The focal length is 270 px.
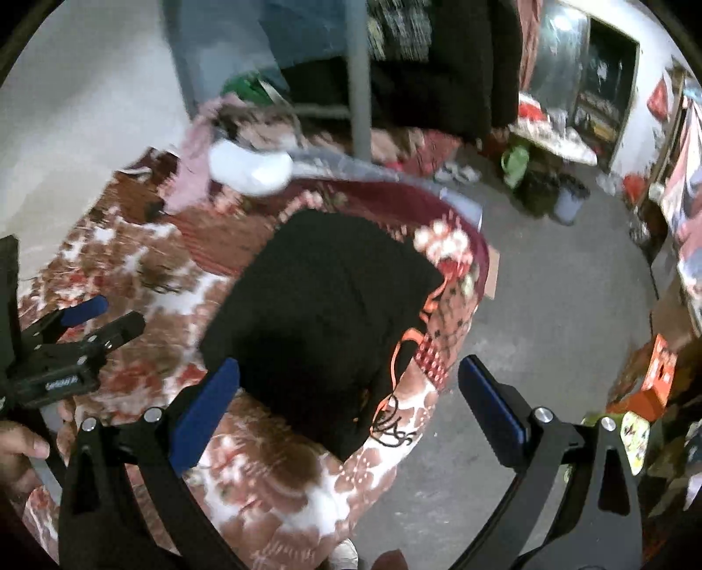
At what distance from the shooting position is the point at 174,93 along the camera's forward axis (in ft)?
2.46

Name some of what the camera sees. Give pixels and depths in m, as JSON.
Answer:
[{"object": "black drawstring", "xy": [393, 432], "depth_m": 0.339}, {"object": "garment", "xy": [316, 307], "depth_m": 0.354}]

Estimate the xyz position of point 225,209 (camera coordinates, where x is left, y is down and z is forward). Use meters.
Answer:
(0.353, -0.210, 0.680)

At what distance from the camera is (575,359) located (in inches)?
35.59

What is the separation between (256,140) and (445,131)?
1.857 feet

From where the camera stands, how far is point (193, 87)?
0.77m

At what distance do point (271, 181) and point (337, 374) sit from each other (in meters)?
0.52

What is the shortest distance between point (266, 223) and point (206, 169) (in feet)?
1.26

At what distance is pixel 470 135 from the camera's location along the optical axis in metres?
0.49

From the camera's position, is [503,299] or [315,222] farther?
[503,299]

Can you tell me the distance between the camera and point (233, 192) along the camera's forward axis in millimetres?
685

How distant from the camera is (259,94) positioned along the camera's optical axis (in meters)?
0.76

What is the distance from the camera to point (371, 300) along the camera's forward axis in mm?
356

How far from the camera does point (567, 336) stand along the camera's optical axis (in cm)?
98.3

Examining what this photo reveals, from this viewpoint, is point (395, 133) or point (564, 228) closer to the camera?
point (395, 133)

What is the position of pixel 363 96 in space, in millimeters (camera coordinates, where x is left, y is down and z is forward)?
(-30, -429, 510)

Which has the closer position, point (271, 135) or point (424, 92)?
point (424, 92)

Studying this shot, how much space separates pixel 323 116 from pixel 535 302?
4.057 feet
